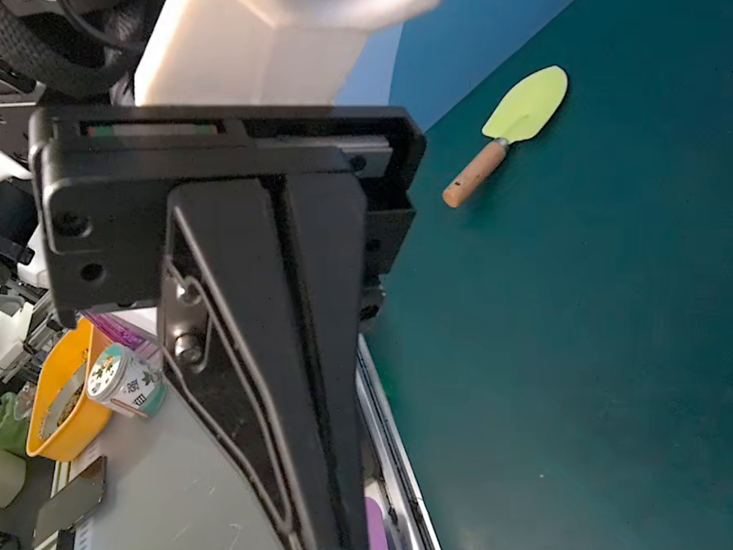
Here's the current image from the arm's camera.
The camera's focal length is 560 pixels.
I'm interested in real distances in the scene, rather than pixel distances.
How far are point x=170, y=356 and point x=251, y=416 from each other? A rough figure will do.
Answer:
around 24 millimeters
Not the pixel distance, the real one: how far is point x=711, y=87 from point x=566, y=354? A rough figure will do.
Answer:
around 257 millimeters
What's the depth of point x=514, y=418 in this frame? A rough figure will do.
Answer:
around 480 millimeters
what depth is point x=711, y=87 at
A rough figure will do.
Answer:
around 541 millimeters
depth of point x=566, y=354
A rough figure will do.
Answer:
around 484 millimeters
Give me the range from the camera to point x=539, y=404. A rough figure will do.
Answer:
around 474 millimeters
